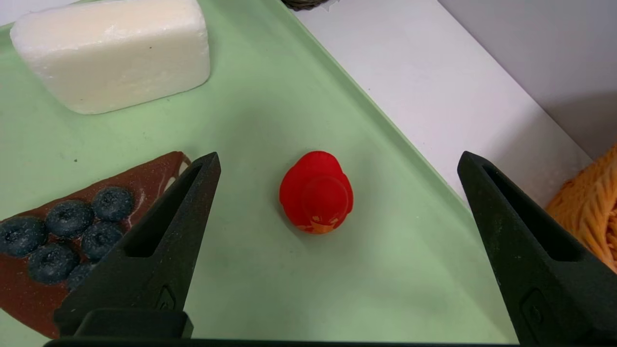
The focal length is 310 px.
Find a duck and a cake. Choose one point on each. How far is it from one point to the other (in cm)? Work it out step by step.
Duck: at (315, 193), depth ≈ 17.1 cm
Cake: at (58, 226), depth ≈ 12.4 cm
Offset across the image ≈ 10.5 cm
Depth offset = 17.1 - 12.4 = 4.7 cm
Straight-line distance = sqrt(offset across the image^2 + depth offset^2) = sqrt(10.5^2 + 4.7^2) = 11.5 cm
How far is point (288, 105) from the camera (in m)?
0.229
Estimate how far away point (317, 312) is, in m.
0.186
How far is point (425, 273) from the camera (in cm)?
21.2
